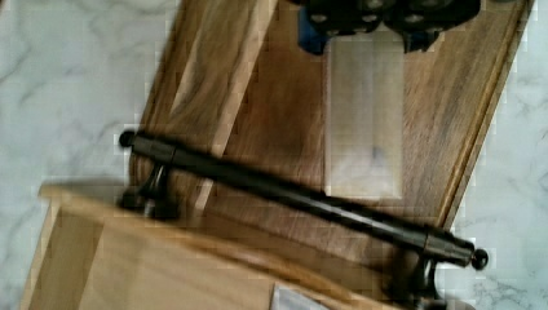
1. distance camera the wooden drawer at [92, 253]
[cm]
38.5 cm.
